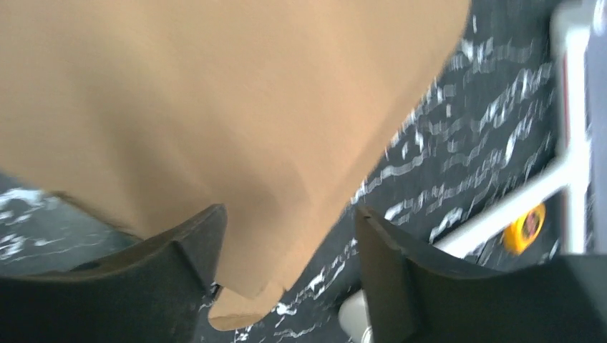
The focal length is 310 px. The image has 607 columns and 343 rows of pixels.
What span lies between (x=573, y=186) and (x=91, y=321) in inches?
21.11

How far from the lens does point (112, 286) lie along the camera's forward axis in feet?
0.197

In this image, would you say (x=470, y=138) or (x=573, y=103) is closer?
(x=470, y=138)

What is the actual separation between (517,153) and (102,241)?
449mm

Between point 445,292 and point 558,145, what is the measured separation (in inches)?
18.87

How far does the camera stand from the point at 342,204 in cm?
27.7

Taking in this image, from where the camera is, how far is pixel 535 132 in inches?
15.62

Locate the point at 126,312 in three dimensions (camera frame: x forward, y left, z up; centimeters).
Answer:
(6.5, 3.8, -2.9)

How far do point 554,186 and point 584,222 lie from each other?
0.387ft

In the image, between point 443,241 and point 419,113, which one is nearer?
point 419,113

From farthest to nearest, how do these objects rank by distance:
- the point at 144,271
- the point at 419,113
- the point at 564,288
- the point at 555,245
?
the point at 555,245 → the point at 419,113 → the point at 144,271 → the point at 564,288

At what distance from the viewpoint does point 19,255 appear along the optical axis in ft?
0.616

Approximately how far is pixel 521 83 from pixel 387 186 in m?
0.222

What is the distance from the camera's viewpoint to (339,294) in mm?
305

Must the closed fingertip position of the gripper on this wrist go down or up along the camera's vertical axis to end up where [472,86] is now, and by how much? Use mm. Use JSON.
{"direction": "up", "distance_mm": 112}

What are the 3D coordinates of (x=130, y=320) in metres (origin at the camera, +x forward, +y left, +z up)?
(0.067, 0.038, -0.032)

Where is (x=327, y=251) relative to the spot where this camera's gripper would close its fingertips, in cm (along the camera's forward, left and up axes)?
(13.9, -3.0, -5.4)

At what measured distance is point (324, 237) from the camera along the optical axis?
0.283m

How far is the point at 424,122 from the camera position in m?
0.310

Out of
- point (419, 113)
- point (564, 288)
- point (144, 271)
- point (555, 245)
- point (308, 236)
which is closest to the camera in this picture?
point (564, 288)

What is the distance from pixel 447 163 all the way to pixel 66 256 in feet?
1.128

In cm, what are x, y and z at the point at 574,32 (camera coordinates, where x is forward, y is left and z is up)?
(33.9, -29.8, 15.7)

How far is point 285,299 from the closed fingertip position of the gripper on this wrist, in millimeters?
160

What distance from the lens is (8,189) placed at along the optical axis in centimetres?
17.9

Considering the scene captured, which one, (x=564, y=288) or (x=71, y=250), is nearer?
(x=564, y=288)

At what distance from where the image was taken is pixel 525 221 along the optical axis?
0.385m

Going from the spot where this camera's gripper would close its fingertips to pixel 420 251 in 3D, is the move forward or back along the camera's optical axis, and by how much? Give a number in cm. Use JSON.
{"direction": "back", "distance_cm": 6.2}
